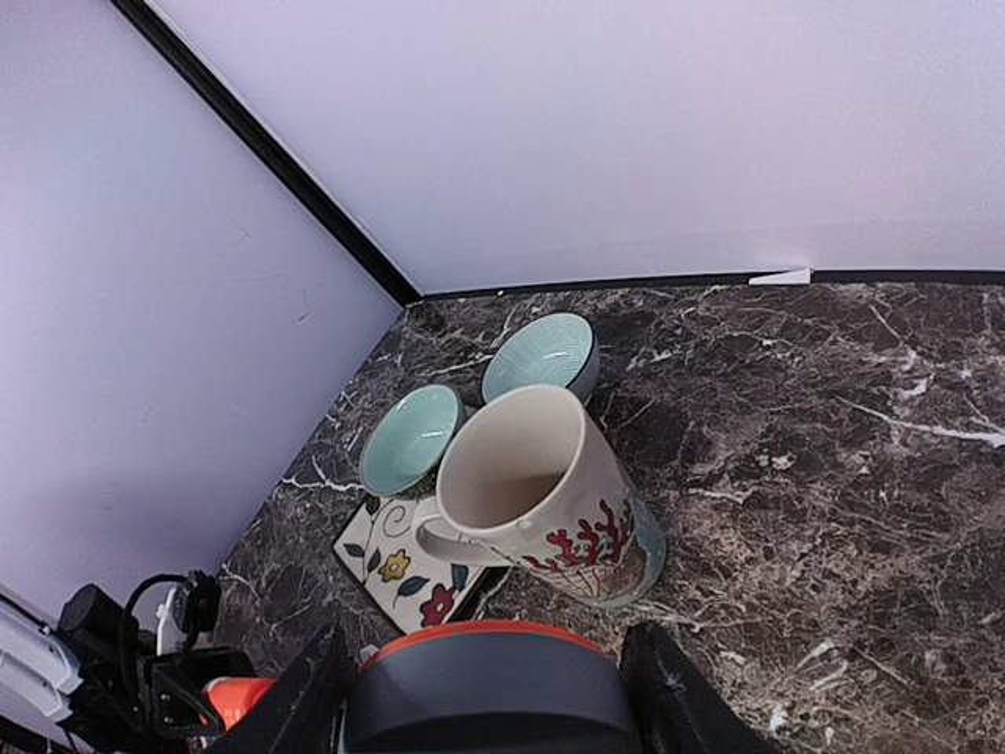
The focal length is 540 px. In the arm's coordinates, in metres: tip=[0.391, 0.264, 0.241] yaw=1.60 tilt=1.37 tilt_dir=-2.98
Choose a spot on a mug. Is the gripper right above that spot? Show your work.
Mug: at (507, 483)
Spot straight below the gripper: (489, 651)
Error right in the picture ≈ -0.080 m, ignoring height (the point only appears right of the landing spot because of the viewpoint)
Error up in the picture ≈ 0.172 m
Picture right, in the arm's axes = (cos(yaw), sin(yaw)) = (cos(1.60), sin(1.60)) = (-0.029, 1.000)
Picture up, in the arm's axes = (-sin(yaw), cos(yaw)) = (-1.000, -0.029)
Move = error right * picture right + error up * picture up = -0.080 * (-0.029, 1.000) + 0.172 * (-1.000, -0.029) = (-0.170, -0.085) m
Goal = tip + move = (0.391, 0.264) + (-0.170, -0.085) = (0.221, 0.179) m
Length of the move = sqrt((-0.170)^2 + (-0.085)^2) = 0.190 m
Lined up (within 0.02 m)? 0.190 >= 0.02, so no
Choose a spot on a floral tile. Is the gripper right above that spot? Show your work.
Floral tile: at (420, 589)
Spot straight below the gripper: (489, 651)
Error right in the picture ≈ -0.224 m
Error up in the picture ≈ 0.179 m
Picture right, in the arm's axes = (cos(yaw), sin(yaw)) = (cos(1.60), sin(1.60)) = (-0.029, 1.000)
Picture up, in the arm's axes = (-sin(yaw), cos(yaw)) = (-1.000, -0.029)
Move = error right * picture right + error up * picture up = -0.224 * (-0.029, 1.000) + 0.179 * (-1.000, -0.029) = (-0.173, -0.229) m
Goal = tip + move = (0.391, 0.264) + (-0.173, -0.229) = (0.218, 0.035) m
Length of the move = sqrt((-0.173)^2 + (-0.229)^2) = 0.287 m
Lined up (within 0.02 m)? 0.287 >= 0.02, so no
